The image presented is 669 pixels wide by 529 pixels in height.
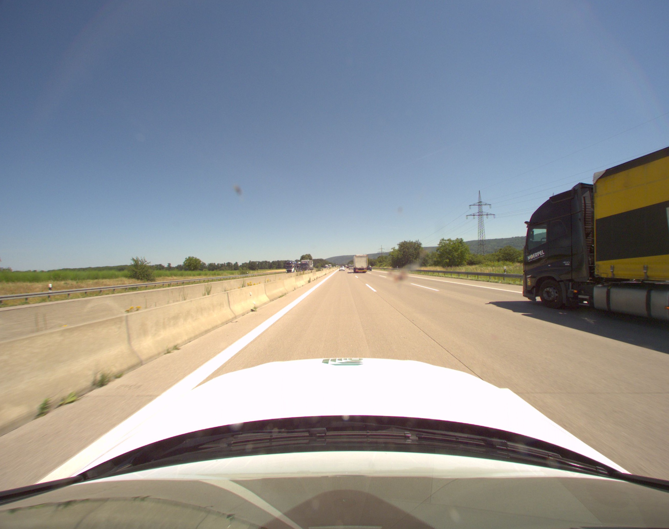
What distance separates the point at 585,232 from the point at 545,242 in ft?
5.08

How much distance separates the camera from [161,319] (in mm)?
4754

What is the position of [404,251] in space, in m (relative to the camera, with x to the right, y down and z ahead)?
(20.27, -3.34, 77.51)

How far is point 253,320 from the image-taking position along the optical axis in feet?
23.5

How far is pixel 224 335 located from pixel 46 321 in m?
3.14

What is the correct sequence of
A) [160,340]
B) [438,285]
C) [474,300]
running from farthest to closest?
[438,285]
[474,300]
[160,340]

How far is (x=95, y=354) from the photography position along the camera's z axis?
3418mm

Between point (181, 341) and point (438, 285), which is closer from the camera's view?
point (181, 341)

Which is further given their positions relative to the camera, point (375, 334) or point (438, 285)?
point (438, 285)

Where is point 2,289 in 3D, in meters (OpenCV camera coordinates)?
(-30.27, 2.31, 22.51)

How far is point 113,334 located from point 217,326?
2.73 meters

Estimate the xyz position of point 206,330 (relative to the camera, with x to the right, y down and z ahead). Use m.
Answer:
(-3.13, 1.58, 5.90)

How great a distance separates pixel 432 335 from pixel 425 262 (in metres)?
77.3

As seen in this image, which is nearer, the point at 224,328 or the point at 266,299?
the point at 224,328

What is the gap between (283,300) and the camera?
37.3 ft

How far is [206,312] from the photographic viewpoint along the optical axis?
6287mm

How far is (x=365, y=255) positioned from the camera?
5170 cm

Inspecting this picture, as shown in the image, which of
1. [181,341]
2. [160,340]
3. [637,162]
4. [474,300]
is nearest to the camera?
[160,340]

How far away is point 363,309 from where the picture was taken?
8.78m

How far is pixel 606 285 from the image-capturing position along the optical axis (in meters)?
6.75

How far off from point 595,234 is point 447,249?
5797cm

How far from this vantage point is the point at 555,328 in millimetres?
5750

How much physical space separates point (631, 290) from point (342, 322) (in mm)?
7126
